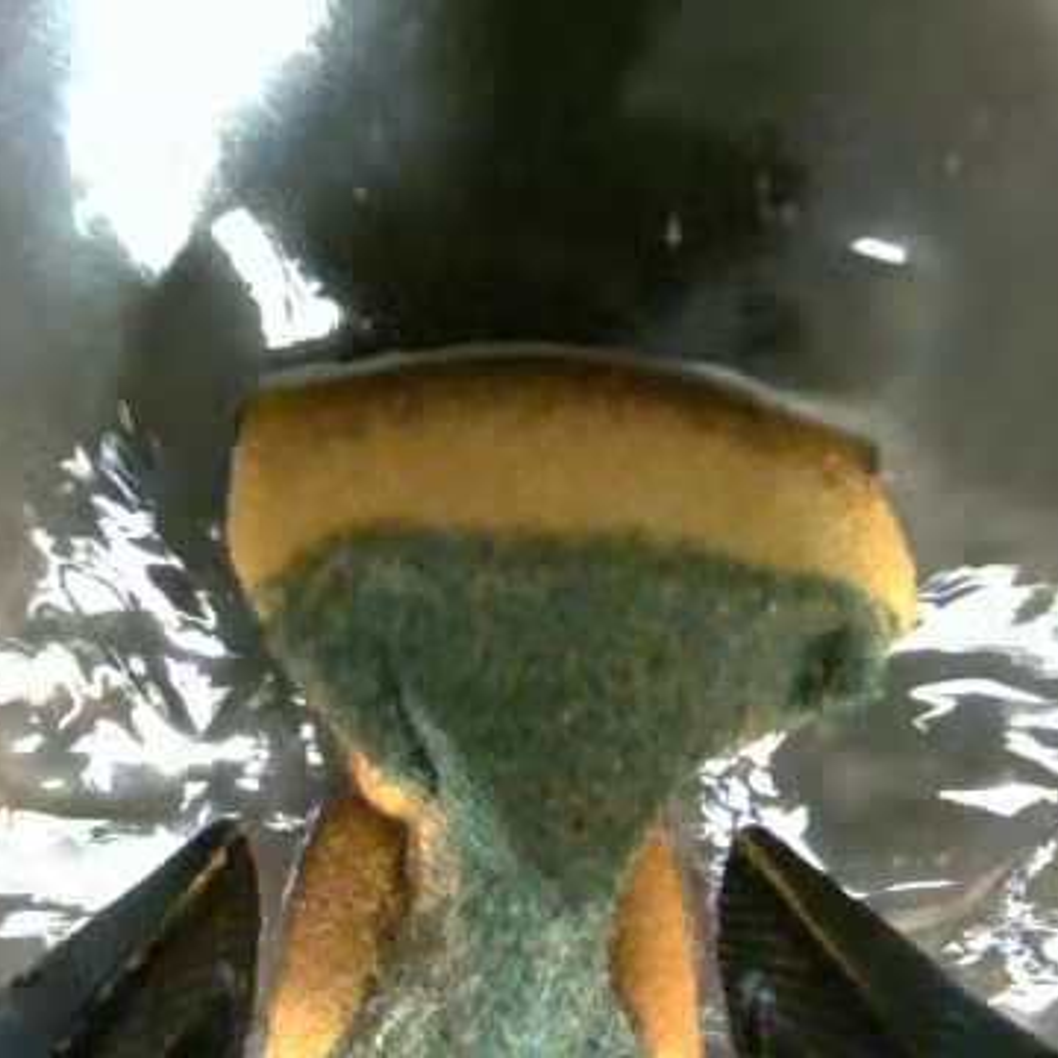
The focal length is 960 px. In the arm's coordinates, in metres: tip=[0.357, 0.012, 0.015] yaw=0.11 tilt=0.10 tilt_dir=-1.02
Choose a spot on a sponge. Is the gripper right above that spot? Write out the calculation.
Sponge: at (565, 559)
Where the gripper would land: (478, 751)
Gap right in the image ≈ 0.006 m
Gap up in the image ≈ 0.043 m
Image right, in the arm's axes = (cos(yaw), sin(yaw)) = (cos(0.11), sin(0.11)) = (0.994, 0.110)
Image up, in the arm's axes = (-sin(yaw), cos(yaw)) = (-0.110, 0.994)
Move = gap right × image right + gap up × image up = 0.006 × (0.994, 0.110) + 0.043 × (-0.110, 0.994) = (0.001, 0.043) m
New position = tip + move = (0.357, 0.012) + (0.001, 0.043) = (0.358, 0.055) m
Distance to move = √(0.001² + 0.043²) = 0.043 m
Lined up (within 0.02 m)? 0.043 ≥ 0.02, so no
